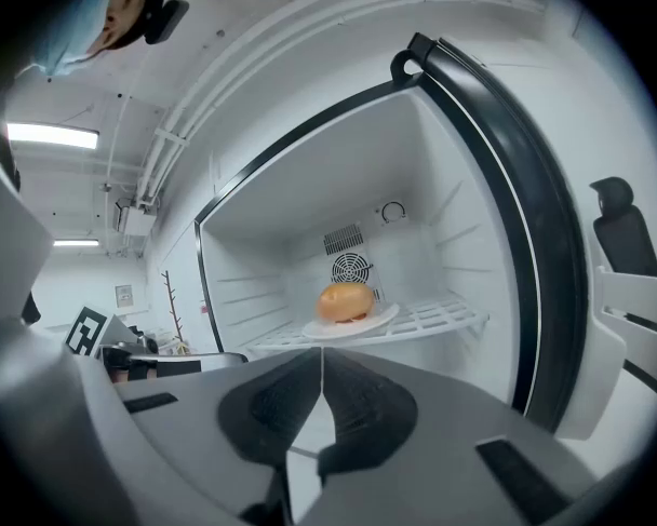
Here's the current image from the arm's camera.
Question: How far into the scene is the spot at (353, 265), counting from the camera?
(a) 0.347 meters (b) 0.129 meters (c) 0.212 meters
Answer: (a) 0.347 meters

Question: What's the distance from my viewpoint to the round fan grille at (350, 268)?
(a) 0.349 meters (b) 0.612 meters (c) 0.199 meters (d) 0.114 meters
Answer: (a) 0.349 meters

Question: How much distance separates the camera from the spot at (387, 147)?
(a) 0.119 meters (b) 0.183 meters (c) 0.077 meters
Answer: (b) 0.183 meters

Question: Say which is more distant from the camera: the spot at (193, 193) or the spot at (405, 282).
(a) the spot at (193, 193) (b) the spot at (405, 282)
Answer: (a) the spot at (193, 193)

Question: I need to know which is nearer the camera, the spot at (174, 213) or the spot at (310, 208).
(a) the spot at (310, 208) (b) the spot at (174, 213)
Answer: (a) the spot at (310, 208)

